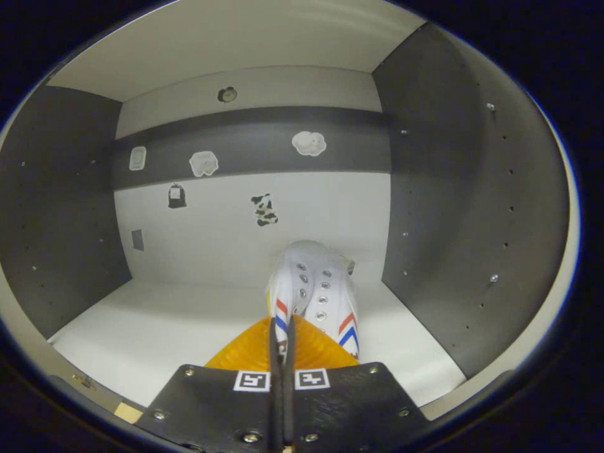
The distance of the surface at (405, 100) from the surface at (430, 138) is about 80 millimeters.
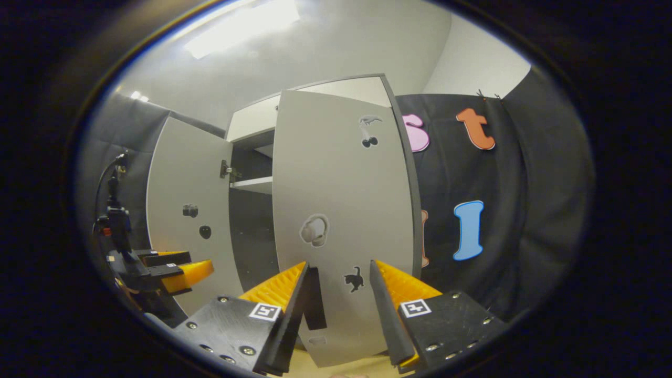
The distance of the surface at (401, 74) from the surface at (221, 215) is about 1962 millimeters.
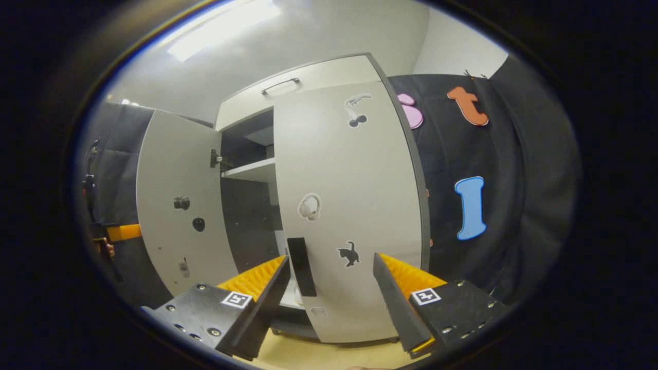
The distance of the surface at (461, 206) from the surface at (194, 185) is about 900 millimeters.
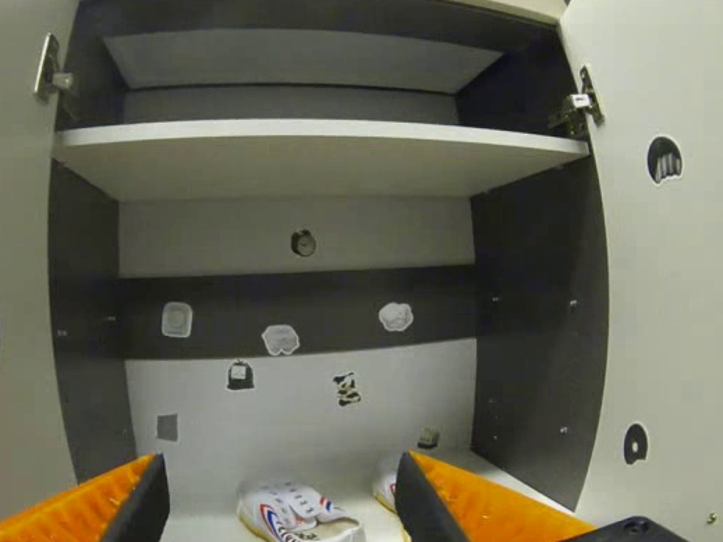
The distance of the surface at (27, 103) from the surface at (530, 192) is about 512 millimeters.
